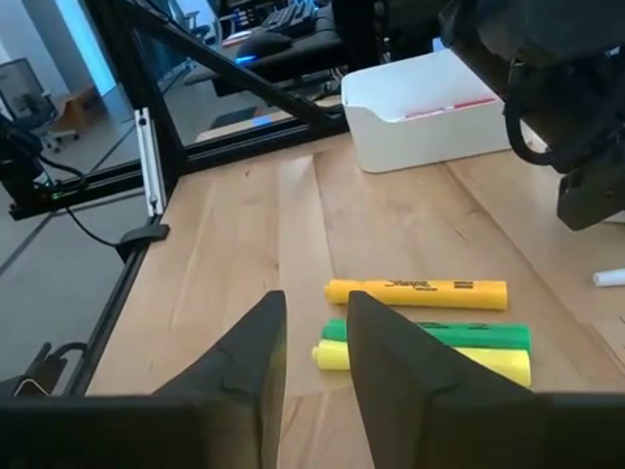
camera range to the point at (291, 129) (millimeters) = 602
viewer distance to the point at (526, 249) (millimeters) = 324
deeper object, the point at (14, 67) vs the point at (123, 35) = point at (14, 67)
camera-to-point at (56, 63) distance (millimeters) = 4626
